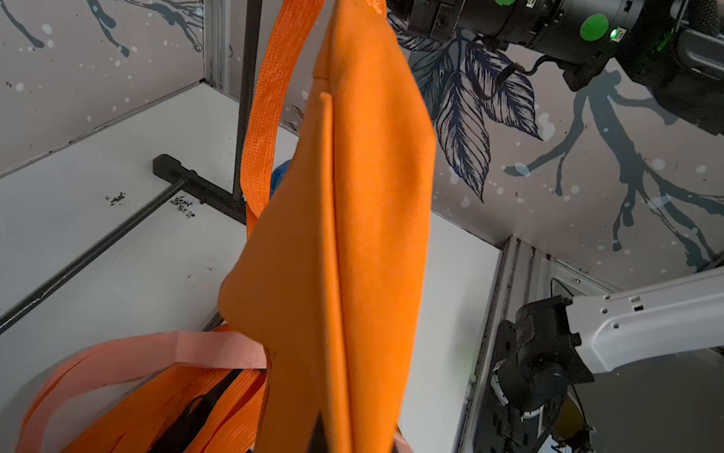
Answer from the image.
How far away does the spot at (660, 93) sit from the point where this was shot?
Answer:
~23.5 cm.
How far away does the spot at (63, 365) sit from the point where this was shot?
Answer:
~37.7 cm.
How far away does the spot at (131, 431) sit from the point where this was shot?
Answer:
~36.3 cm.
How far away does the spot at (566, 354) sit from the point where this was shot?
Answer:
~42.5 cm.
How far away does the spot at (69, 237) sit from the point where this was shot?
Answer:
~50.4 cm.
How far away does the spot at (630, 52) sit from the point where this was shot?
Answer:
~24.0 cm.
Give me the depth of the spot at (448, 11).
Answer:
~21.9 cm.
